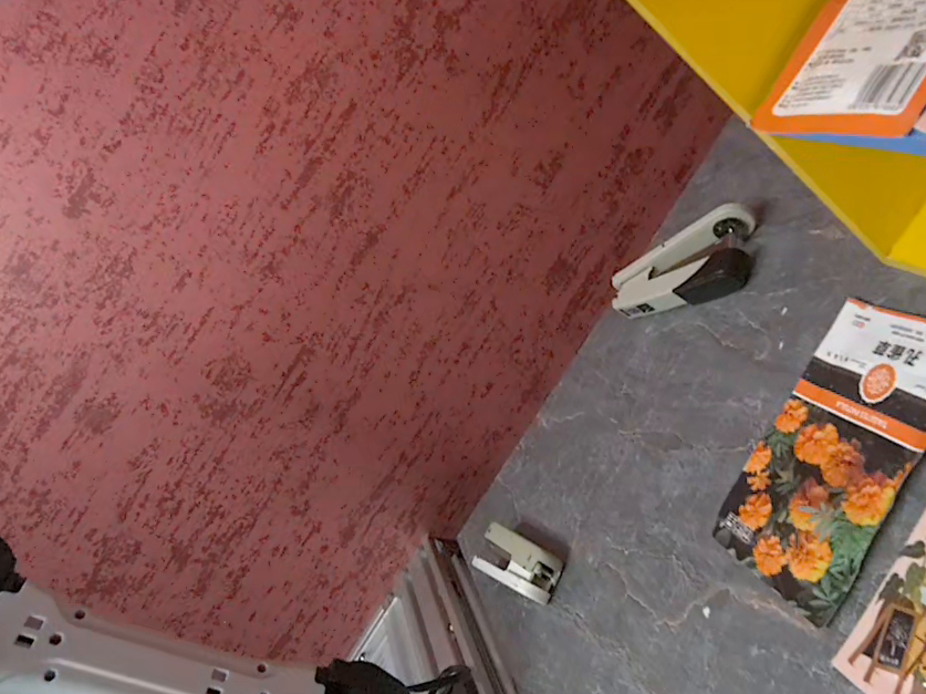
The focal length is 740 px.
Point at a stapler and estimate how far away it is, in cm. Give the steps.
Location: (696, 267)
Endpoints: (622, 314), (754, 231)
Span in the image = √((754 − 622)² + (314 − 231)²) = 156 px
Actual span ≈ 13.3 cm
Distance from the camera = focal length × actual span / span in the image = 740 × 13.3 / 156 = 63.1 cm
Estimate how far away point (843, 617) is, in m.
0.39
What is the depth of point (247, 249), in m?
0.70
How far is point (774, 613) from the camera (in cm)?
42.7
